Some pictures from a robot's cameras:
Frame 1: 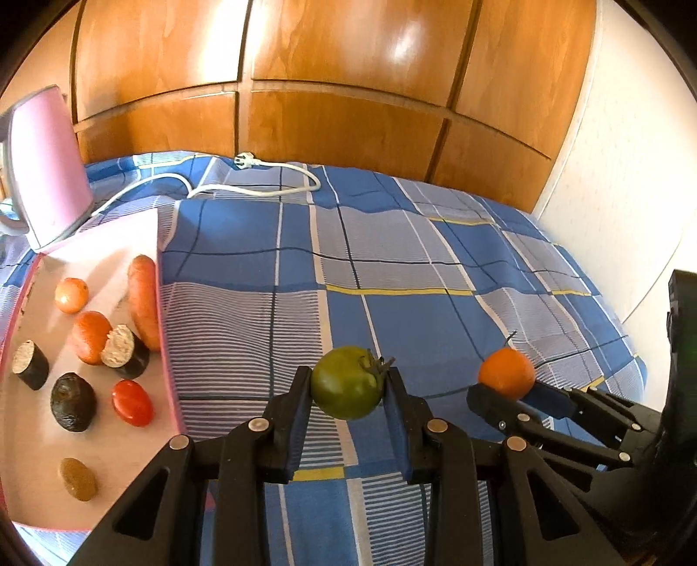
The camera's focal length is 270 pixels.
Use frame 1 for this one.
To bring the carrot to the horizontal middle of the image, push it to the right.
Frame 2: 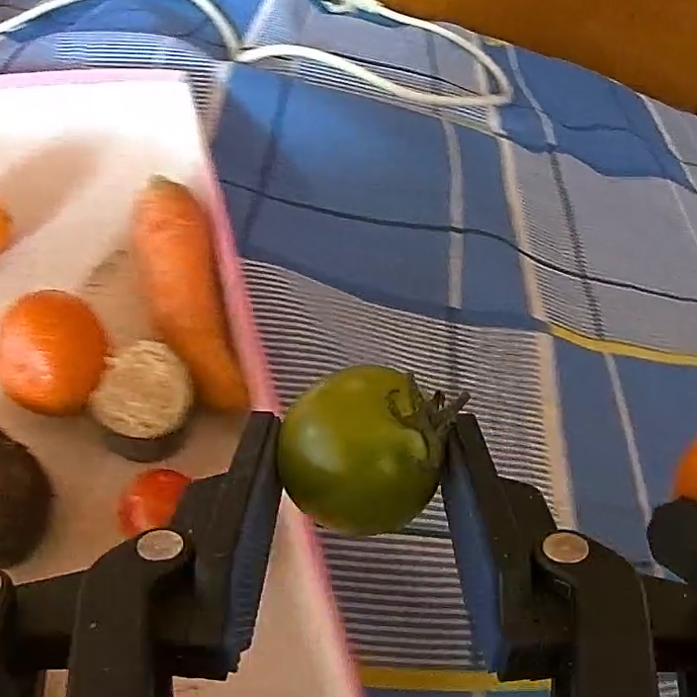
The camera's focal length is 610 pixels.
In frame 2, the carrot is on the left.
